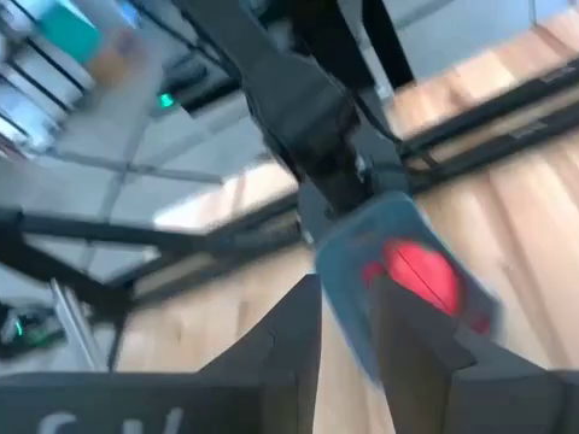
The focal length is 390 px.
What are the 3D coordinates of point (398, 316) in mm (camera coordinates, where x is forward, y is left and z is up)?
(78, -22, -20)

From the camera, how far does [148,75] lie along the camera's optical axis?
4.600 metres

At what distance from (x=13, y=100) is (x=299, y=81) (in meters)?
5.475

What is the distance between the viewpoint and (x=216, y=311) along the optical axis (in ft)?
1.545

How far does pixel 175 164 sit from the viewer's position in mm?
2778

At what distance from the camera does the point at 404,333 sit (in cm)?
7.5

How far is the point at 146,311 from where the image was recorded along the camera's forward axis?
0.548 meters

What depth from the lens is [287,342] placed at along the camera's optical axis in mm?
66

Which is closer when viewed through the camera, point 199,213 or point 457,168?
point 457,168

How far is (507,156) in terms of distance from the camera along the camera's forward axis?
1.197ft

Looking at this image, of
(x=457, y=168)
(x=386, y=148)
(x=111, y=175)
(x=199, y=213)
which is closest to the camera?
(x=457, y=168)

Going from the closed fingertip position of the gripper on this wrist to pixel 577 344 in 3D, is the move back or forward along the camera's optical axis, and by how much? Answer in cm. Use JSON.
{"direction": "forward", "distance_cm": 14.4}

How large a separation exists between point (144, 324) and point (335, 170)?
345mm

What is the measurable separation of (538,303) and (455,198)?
0.129 meters

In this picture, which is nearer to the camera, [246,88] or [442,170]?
[246,88]

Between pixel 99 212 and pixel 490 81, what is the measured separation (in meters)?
3.070

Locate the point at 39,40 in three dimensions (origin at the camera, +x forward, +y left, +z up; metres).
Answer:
(4.629, 2.868, 2.032)

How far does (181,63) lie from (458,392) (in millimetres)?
929

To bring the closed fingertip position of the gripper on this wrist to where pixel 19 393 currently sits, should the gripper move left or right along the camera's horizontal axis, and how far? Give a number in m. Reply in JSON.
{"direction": "left", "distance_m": 0.041}

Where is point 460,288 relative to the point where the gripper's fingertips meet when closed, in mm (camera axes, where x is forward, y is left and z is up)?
(184, -115, -36)

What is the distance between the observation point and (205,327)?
465 millimetres

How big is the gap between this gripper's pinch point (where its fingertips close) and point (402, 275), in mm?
212

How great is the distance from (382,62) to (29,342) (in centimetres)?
104.2

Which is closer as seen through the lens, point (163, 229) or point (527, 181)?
point (527, 181)

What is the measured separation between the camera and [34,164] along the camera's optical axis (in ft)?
16.296

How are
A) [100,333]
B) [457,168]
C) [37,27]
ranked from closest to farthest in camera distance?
1. [457,168]
2. [100,333]
3. [37,27]

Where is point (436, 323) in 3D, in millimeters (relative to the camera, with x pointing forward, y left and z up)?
(72, -28, -20)
